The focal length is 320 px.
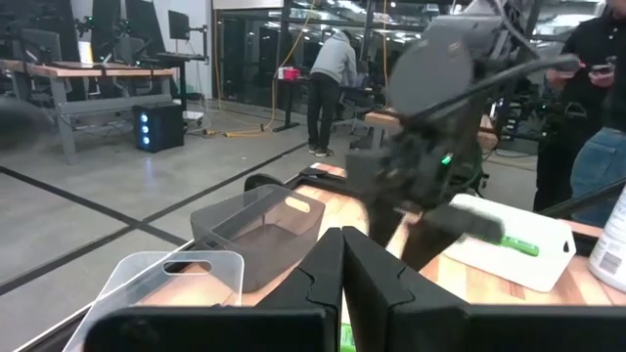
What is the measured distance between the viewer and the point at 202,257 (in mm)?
387

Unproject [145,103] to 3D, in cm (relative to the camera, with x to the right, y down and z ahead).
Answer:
(-176.7, -79.0, 327.0)

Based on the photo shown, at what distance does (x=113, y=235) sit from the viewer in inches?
74.91

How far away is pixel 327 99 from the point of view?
3368mm

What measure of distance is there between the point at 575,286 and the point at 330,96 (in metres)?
3.04

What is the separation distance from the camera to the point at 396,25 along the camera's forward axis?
4001 millimetres

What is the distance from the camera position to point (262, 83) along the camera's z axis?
190.60 inches

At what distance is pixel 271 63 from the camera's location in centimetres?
469.8

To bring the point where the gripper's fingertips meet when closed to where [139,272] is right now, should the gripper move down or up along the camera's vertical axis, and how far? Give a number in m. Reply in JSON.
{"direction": "down", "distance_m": 0.097}

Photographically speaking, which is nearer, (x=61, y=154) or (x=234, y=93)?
(x=61, y=154)

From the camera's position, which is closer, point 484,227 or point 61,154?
point 484,227

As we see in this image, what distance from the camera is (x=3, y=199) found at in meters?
2.15

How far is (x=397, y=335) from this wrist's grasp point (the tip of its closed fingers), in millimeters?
55

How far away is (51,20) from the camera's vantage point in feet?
10.25

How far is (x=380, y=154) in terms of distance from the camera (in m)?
0.29

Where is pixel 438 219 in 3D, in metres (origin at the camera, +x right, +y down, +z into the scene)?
(0.105, 0.034, 0.270)

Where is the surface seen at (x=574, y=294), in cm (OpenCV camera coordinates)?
(42.3, 18.9, 51.1)

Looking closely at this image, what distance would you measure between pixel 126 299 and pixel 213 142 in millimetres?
3532

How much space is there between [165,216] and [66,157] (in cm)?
144.8

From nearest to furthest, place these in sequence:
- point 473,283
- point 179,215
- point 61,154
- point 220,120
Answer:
point 473,283
point 179,215
point 61,154
point 220,120

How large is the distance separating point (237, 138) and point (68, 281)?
262.1 cm

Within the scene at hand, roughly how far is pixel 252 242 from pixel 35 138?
3850 millimetres

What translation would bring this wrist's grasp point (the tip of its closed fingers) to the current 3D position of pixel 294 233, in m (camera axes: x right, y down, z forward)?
(-0.049, 0.083, 0.491)

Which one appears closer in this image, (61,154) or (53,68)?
(53,68)

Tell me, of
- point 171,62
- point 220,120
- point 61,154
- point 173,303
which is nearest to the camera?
point 173,303

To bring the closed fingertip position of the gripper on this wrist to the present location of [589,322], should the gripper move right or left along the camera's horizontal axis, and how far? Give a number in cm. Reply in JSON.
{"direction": "right", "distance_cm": 2.1}

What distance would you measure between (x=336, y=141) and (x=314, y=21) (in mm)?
1732
